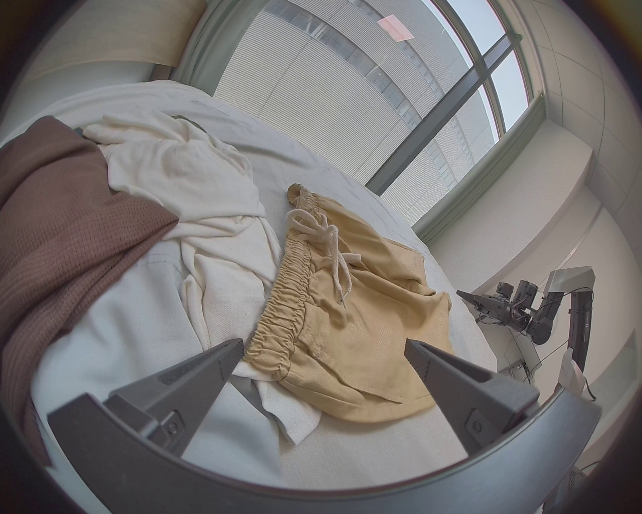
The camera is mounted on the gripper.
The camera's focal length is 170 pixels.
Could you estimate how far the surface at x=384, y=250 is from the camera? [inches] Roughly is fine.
10
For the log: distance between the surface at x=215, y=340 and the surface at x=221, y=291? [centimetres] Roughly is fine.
3
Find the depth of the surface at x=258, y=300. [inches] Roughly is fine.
4
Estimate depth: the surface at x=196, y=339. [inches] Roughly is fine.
3
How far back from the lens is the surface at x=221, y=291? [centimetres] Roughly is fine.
9
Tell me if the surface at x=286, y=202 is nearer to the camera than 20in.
yes
